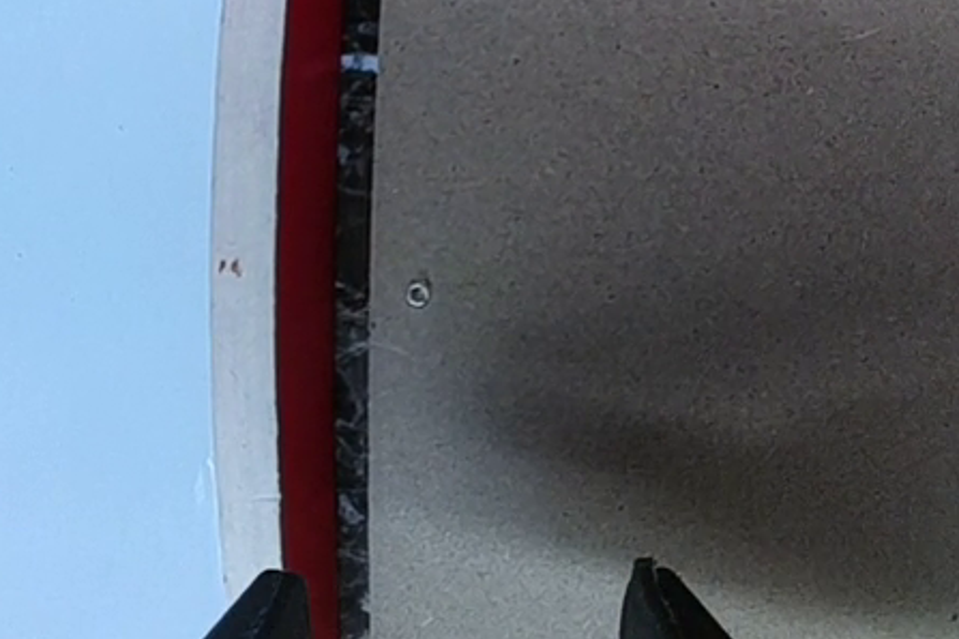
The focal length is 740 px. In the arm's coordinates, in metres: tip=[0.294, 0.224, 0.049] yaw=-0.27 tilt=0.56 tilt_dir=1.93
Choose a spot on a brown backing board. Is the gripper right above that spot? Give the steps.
Brown backing board: at (784, 146)
Where the gripper would land: (532, 520)
Offset right in the image ≈ 0.042 m
Offset up in the image ≈ 0.066 m
Image right, in the arm's axes = (cos(yaw), sin(yaw)) = (cos(-0.27), sin(-0.27)) = (0.964, -0.267)
Image up, in the arm's axes = (-sin(yaw), cos(yaw)) = (0.267, 0.964)
Move = offset right * image right + offset up * image up = 0.042 * (0.964, -0.267) + 0.066 * (0.267, 0.964) = (0.058, 0.052) m
Goal = tip + move = (0.294, 0.224) + (0.058, 0.052) = (0.352, 0.276) m
Distance to move = sqrt(0.058^2 + 0.052^2) = 0.078 m
Lined up (within 0.02 m)? 0.078 >= 0.02, so no
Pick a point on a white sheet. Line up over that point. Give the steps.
White sheet: at (13, 191)
Where the gripper would land: (532, 520)
Offset right in the image ≈ -0.149 m
Offset up in the image ≈ 0.065 m
Image right, in the arm's axes = (cos(yaw), sin(yaw)) = (cos(-0.27), sin(-0.27)) = (0.964, -0.267)
Image up, in the arm's axes = (-sin(yaw), cos(yaw)) = (0.267, 0.964)
Move = offset right * image right + offset up * image up = -0.149 * (0.964, -0.267) + 0.065 * (0.267, 0.964) = (-0.126, 0.102) m
Goal = tip + move = (0.294, 0.224) + (-0.126, 0.102) = (0.168, 0.326) m
Distance to move = sqrt((-0.126)^2 + 0.102^2) = 0.162 m
Lined up before moving (within 0.02 m)? 0.162 >= 0.02, so no
